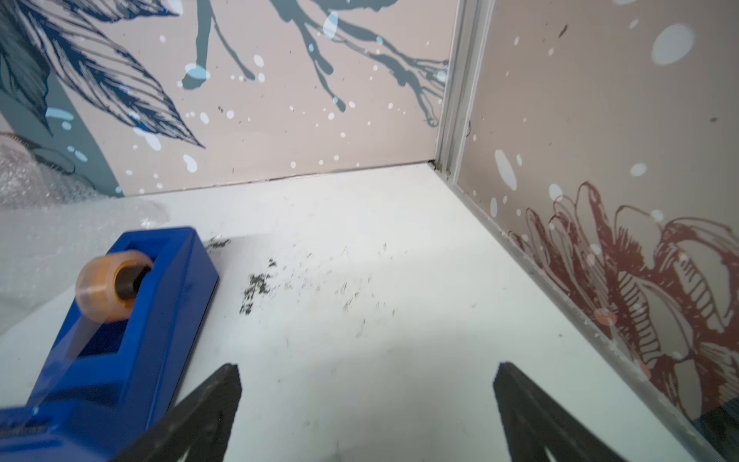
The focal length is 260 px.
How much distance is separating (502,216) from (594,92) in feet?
0.623

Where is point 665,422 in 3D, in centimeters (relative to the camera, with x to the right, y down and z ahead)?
(20.9, 12.6, 18.0)

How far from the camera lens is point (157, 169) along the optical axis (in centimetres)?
42.5

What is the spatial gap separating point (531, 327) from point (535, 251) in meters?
0.151

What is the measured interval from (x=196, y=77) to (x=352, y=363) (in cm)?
42.3

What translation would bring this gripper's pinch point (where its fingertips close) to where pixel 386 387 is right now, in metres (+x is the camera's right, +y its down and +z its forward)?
(0.014, 0.061, 0.101)

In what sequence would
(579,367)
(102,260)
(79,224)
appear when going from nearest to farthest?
(102,260) → (579,367) → (79,224)

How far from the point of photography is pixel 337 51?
0.397 meters

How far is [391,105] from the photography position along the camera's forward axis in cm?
45.7

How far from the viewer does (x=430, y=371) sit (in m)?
0.204

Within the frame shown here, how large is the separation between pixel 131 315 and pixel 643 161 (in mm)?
403

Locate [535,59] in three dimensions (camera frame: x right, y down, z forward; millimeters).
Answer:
(198, -186, 303)

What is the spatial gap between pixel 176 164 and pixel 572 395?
22.31 inches

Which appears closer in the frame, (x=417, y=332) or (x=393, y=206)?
(x=417, y=332)

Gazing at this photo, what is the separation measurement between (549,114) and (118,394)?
0.435 metres

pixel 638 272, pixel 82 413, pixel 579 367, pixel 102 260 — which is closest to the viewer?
pixel 82 413

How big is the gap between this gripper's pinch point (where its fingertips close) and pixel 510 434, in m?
0.050

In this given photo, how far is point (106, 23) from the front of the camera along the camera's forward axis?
327mm

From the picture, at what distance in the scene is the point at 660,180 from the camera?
0.207 meters

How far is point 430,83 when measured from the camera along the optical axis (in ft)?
1.475

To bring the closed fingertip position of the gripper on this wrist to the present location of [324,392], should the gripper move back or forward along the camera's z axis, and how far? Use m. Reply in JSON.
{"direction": "forward", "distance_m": 0.097}

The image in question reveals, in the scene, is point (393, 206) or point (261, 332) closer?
point (261, 332)

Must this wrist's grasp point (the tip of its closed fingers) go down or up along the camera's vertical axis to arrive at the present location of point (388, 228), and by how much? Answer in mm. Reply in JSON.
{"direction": "up", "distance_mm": 52}

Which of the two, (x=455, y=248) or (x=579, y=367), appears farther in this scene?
(x=455, y=248)

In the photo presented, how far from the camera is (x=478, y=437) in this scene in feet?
0.567

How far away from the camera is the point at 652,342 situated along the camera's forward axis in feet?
0.766

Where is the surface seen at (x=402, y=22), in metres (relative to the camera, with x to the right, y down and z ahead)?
(0.055, -0.292, 0.392)
